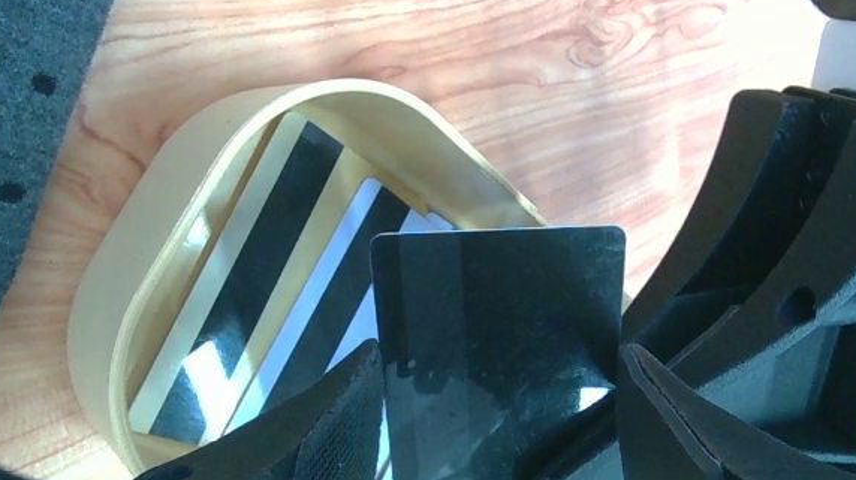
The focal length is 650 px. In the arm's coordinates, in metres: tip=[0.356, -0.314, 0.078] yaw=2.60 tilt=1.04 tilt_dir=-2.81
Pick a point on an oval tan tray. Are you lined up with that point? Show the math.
Oval tan tray: pixel (148, 257)
Where the gripper would land, going straight down: (508, 353)
Gap right in the image ≈ -0.067 m
Gap up in the image ≈ 0.025 m
Image right, in the arm's axes = (cos(yaw), sin(yaw)) = (cos(2.60), sin(2.60)) = (-0.857, 0.516)
Image up, in the arm's axes = (-sin(yaw), cos(yaw)) = (-0.516, -0.857)
Move = gap right × image right + gap up × image up = -0.067 × (-0.857, 0.516) + 0.025 × (-0.516, -0.857) = (0.045, -0.056) m
New position = tip + move = (0.356, -0.314) + (0.045, -0.056) = (0.401, -0.370) m
Length of the move = √(0.045² + (-0.056)²) = 0.072 m
Lined up (within 0.02 m)? 0.072 ≥ 0.02, so no
